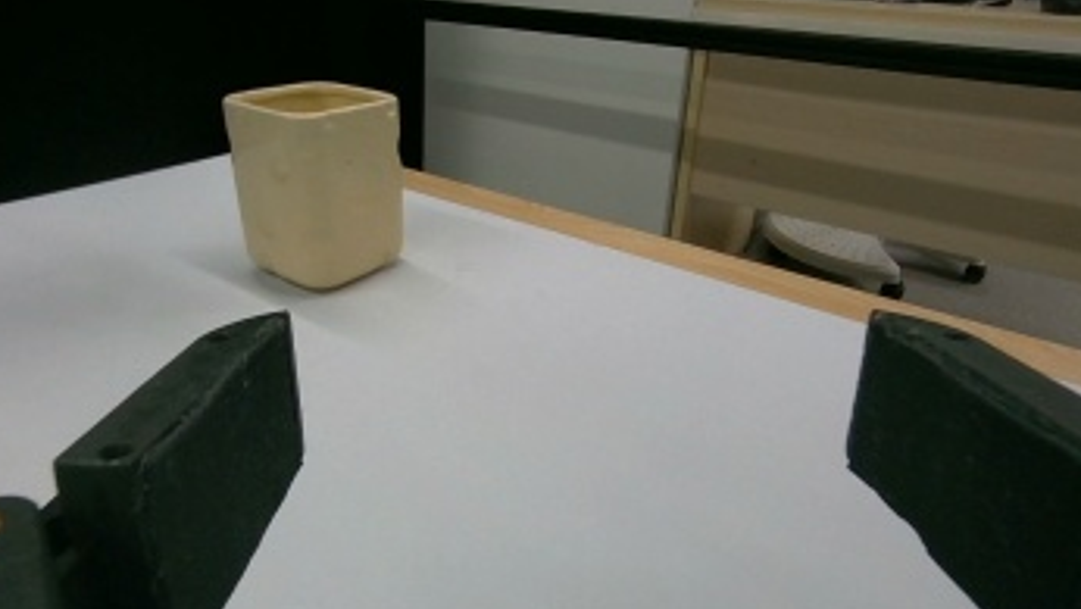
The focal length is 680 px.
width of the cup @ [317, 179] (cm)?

9.9 cm

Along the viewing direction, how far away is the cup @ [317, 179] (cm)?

37.9 cm

